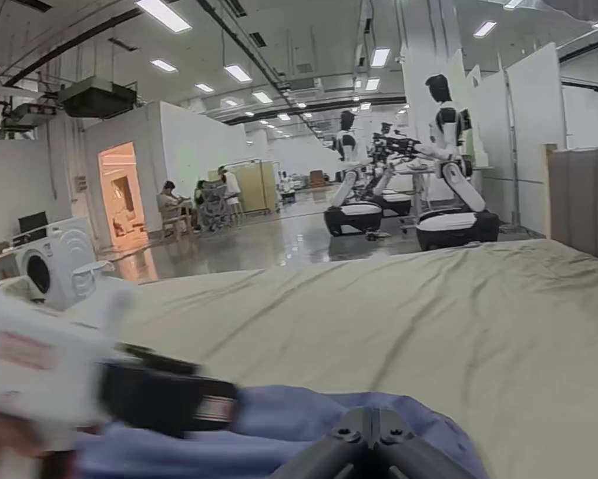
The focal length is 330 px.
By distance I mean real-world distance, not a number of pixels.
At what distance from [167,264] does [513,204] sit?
4699mm

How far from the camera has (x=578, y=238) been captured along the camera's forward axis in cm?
84.3

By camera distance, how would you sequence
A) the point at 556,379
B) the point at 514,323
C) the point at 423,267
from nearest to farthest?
the point at 556,379 → the point at 514,323 → the point at 423,267

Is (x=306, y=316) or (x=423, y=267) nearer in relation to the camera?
(x=306, y=316)

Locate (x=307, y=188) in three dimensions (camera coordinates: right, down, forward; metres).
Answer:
(0.187, -1.241, 8.107)

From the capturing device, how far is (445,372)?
1.442ft

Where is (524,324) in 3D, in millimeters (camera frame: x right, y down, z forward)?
(422, 157, 517)

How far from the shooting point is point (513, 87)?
2754 millimetres

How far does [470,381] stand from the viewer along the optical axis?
40.6 cm

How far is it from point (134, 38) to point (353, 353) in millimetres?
9634

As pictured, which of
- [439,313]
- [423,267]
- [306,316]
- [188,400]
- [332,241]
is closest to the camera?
[188,400]

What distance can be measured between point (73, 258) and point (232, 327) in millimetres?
2671

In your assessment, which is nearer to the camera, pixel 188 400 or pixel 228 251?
pixel 188 400

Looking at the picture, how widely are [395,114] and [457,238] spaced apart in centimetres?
645.5

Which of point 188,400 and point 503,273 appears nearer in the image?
point 188,400

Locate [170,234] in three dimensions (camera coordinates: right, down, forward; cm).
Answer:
(-295.9, -16.1, 743.0)

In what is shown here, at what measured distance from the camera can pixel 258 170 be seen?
789.5 centimetres

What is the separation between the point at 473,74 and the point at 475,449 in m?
4.754

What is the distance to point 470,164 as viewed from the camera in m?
2.616

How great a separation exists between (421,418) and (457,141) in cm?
262.8

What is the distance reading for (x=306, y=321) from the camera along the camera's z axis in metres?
0.727

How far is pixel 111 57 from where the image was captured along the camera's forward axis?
6855mm

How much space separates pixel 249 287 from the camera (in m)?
1.061
